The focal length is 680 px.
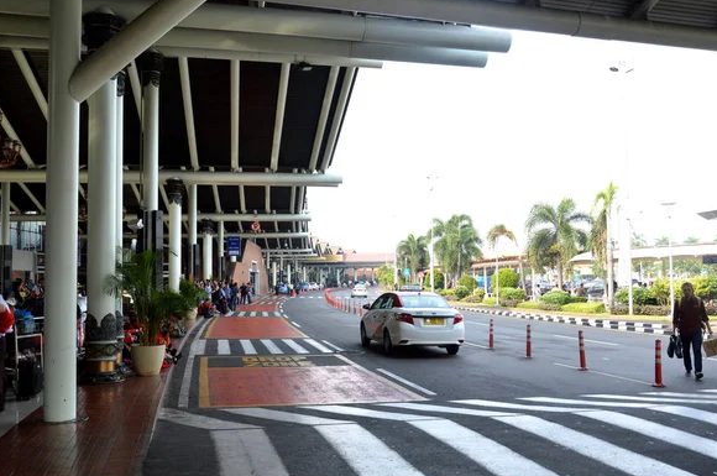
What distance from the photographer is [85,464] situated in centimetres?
611

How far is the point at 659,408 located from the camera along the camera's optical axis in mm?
9261

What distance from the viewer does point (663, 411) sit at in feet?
29.8

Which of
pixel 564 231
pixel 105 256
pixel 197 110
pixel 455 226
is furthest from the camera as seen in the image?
pixel 455 226

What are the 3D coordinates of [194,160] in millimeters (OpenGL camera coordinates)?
(-6514, 3097, -27002)

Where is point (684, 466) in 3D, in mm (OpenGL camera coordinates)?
(3010, -2113, -6251)

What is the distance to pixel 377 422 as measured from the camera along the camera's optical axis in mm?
8423

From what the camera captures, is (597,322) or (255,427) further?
(597,322)

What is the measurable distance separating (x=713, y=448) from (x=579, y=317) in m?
26.3

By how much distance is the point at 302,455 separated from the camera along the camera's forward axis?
268 inches

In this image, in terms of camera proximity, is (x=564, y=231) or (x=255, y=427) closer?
(x=255, y=427)

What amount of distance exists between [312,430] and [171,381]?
491 cm

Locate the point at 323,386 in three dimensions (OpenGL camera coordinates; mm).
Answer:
(-596, -2509, -11474)

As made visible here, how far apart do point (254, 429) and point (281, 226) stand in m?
48.7

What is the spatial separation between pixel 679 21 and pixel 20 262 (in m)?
39.9

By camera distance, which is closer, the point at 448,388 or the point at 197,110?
the point at 448,388

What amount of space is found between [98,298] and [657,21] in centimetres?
982

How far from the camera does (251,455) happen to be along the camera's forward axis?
6777mm

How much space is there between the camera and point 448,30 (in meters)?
12.9

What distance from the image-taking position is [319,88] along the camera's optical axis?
871 inches

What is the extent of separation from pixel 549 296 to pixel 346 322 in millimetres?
14618

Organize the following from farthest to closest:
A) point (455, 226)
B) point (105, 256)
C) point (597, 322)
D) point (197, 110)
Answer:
1. point (455, 226)
2. point (597, 322)
3. point (197, 110)
4. point (105, 256)

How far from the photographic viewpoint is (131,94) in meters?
22.6
